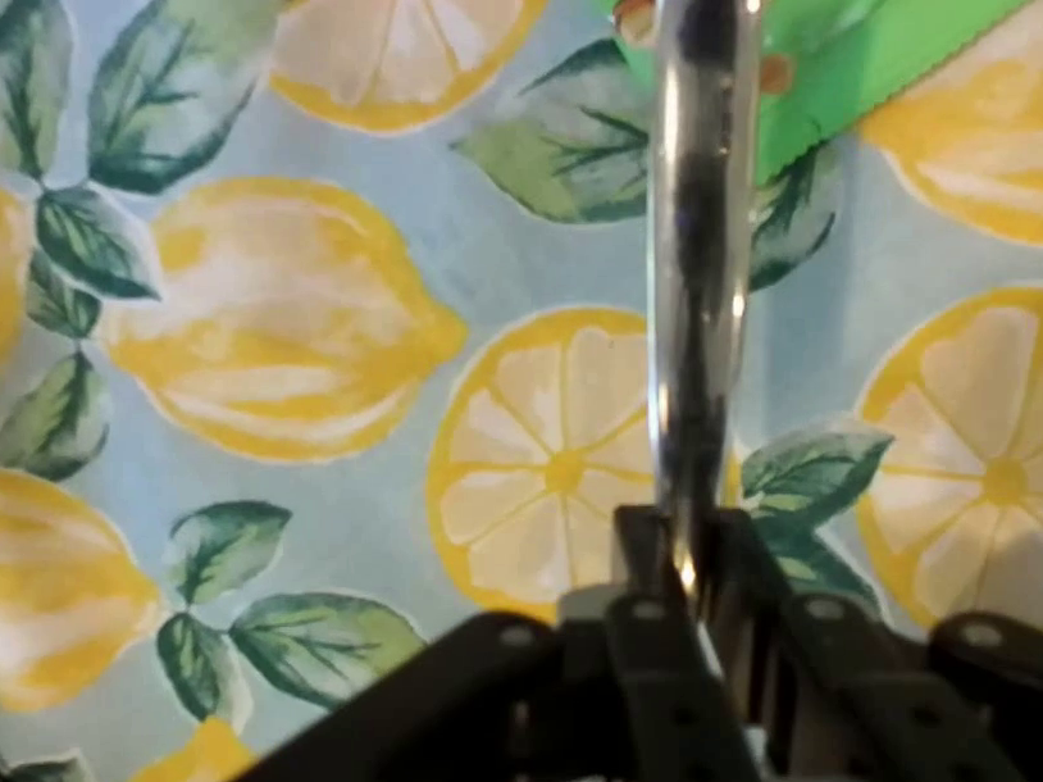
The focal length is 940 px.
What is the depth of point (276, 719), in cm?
25.1
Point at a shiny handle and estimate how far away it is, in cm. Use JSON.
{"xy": [683, 459], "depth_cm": 16.2}
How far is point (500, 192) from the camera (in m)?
0.208
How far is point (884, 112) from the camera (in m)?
0.191
